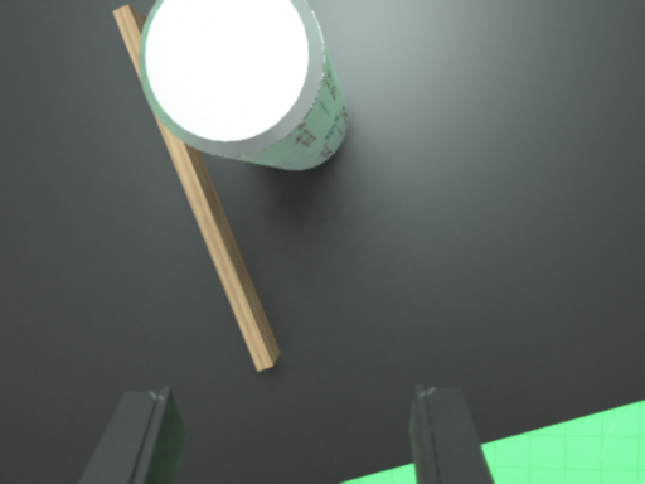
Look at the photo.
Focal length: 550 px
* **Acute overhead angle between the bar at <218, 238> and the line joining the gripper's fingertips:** 70 deg
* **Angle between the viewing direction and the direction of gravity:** 8 deg
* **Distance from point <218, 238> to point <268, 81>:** 0.134 meters
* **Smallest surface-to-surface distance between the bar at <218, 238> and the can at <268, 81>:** 0.028 meters
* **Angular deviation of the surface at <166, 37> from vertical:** 90 deg
